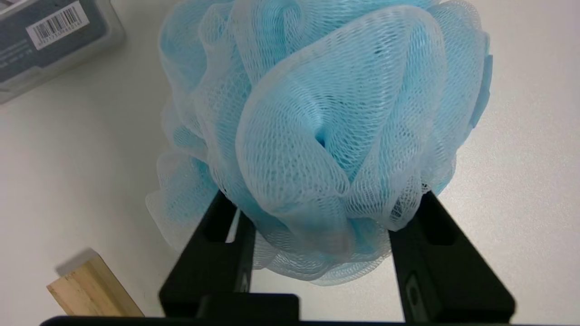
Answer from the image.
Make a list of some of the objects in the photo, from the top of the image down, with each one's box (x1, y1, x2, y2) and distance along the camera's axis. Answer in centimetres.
- gray plastic box: [0, 0, 124, 104]; 16.7 cm
- wooden block: [47, 255, 144, 316]; 18.6 cm

